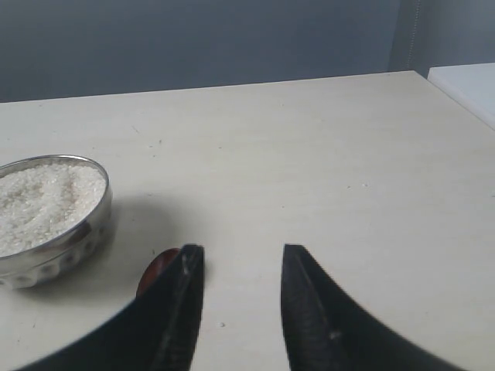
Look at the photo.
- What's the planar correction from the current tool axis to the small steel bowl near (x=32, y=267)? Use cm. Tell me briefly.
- Move the gripper 15.5cm to the left and 9.4cm down.
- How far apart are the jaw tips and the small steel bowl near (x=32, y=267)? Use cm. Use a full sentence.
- Distance from the claw tips to the small steel bowl near (x=32, y=267) is estimated at 22.9cm.
